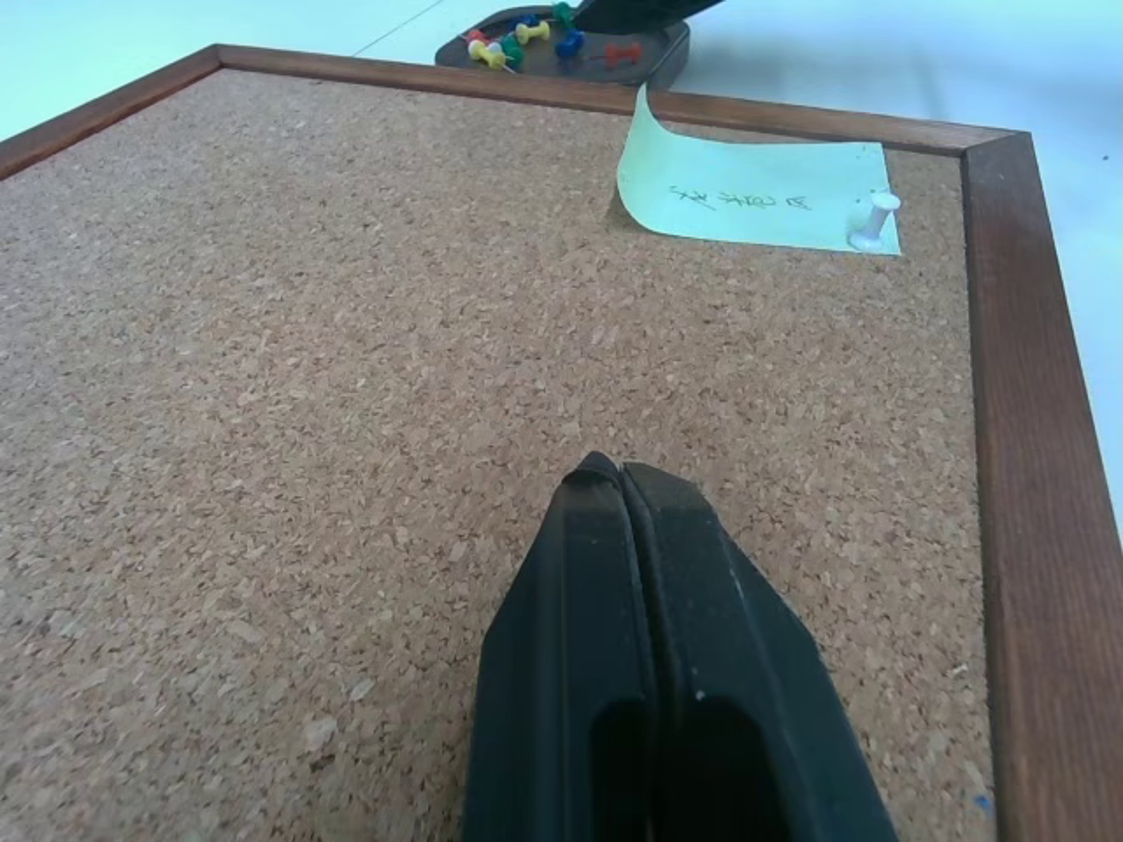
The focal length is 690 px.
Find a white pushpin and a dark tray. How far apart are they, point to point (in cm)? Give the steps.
White pushpin: at (867, 237), depth ~ 16.3 cm
Dark tray: at (660, 62), depth ~ 26.0 cm
Difference across the image ~ 10.0 cm
Depth difference = 26.0 - 16.3 = 9.7 cm
Straight-line distance = sqrt(difference across the image**2 + depth difference**2) = sqrt(10.0**2 + 9.7**2) = 13.9 cm
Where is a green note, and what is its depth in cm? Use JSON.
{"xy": [774, 193], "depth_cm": 17.8}
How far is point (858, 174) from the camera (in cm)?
18.4
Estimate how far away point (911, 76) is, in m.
0.270
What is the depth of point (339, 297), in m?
0.150
